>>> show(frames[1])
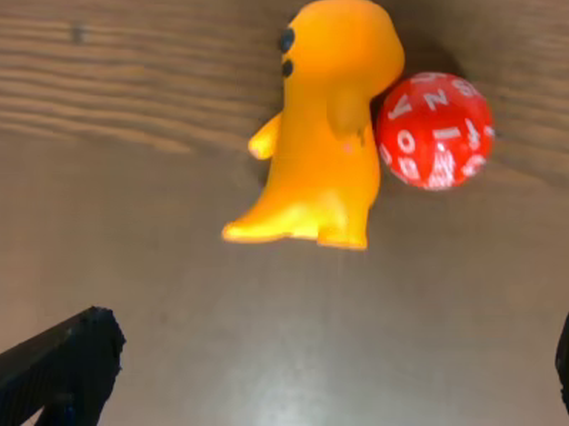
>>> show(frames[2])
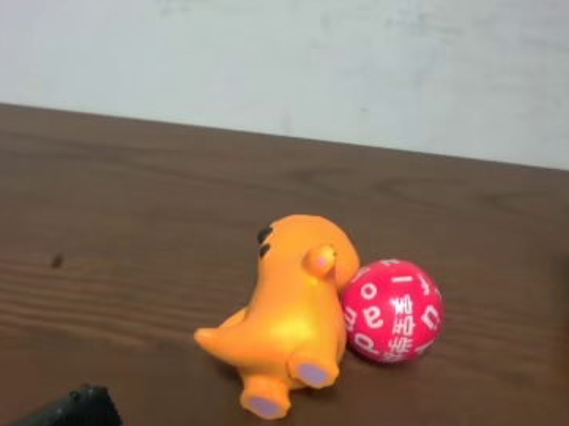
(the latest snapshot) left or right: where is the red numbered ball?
right

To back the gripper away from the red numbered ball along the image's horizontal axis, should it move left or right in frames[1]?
left

